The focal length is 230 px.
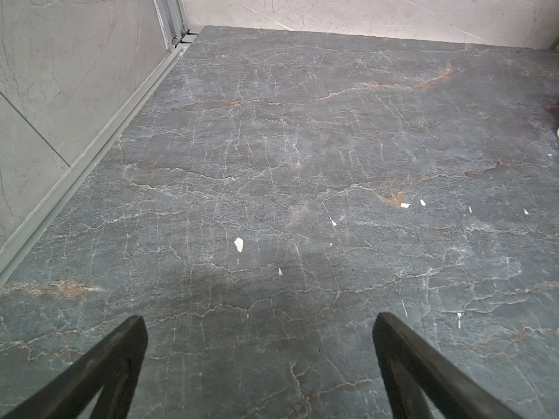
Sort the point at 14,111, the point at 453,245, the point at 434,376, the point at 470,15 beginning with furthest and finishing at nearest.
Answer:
the point at 470,15, the point at 14,111, the point at 453,245, the point at 434,376

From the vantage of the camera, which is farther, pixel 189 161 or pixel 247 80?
pixel 247 80

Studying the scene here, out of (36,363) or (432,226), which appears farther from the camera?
(432,226)

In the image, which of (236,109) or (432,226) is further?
(236,109)

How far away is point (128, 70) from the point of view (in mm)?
309

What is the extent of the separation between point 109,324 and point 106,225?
2.69 inches

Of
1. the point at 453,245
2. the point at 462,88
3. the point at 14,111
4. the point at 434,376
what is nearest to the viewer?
the point at 434,376

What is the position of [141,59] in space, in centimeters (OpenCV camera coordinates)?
(-20.8, -21.2, 32.8)

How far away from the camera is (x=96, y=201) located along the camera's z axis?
6.98 inches

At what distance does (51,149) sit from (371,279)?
0.329 meters

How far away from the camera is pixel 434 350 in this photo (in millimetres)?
75

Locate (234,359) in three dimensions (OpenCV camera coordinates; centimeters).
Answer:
(-2.5, 7.7, 13.1)

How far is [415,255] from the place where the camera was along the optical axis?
0.166 metres

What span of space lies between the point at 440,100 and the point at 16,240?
0.445 meters

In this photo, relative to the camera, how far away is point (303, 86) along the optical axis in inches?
10.35

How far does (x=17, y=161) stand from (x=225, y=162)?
0.203m

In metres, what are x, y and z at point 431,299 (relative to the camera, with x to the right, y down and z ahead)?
(0.091, 0.050, 0.153)

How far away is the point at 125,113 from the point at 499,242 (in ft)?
1.349

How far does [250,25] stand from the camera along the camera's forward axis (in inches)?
14.54

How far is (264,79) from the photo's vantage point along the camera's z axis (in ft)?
0.883

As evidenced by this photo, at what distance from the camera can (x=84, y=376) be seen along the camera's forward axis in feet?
0.197

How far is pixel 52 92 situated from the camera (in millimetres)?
222

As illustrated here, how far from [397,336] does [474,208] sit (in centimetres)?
15.3
